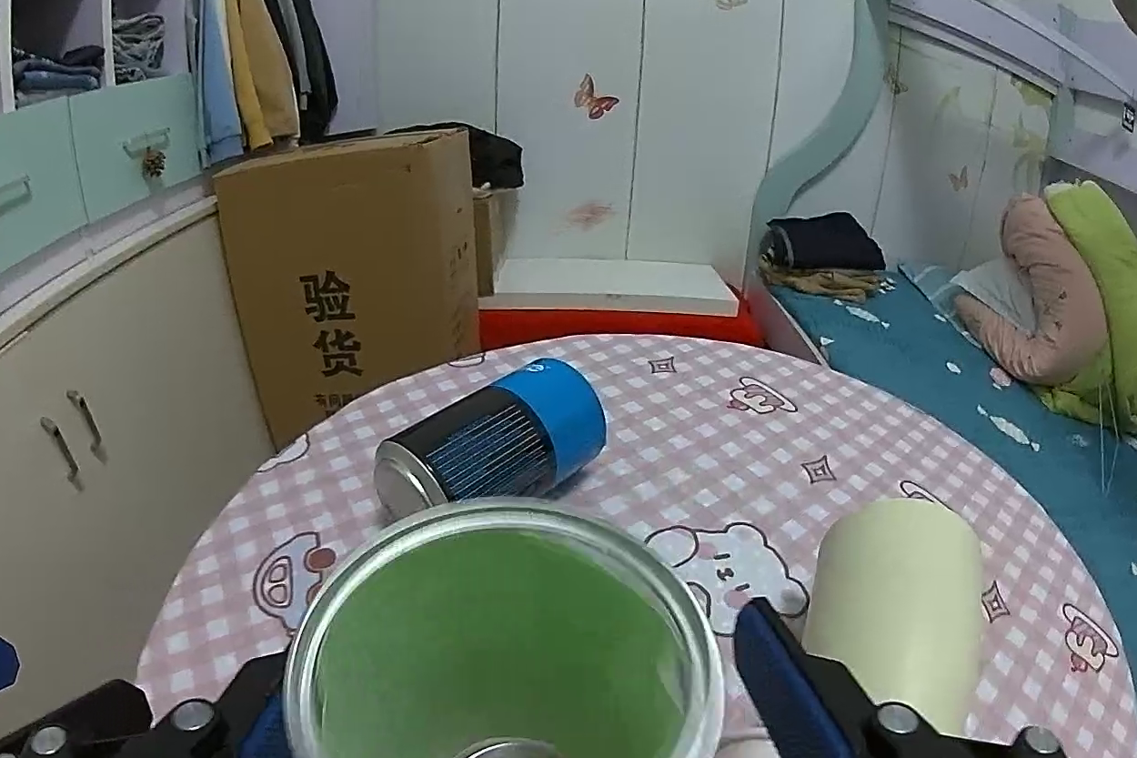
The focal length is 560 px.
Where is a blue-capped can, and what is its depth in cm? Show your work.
Location: (532, 428)
Opposite edges: (387, 509), (597, 395)
Size in pixels = √((597 − 387)² + (509 − 395)²) = 239 px
Physical size ≈ 12.0 cm
Distance from the camera = focal length × physical size ÷ size in pixels = 560 × 12.0 ÷ 239 = 28.1 cm
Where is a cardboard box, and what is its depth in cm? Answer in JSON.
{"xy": [350, 243], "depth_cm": 88.5}
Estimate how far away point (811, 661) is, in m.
0.084
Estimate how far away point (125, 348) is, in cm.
68.4
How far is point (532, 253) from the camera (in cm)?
158.0
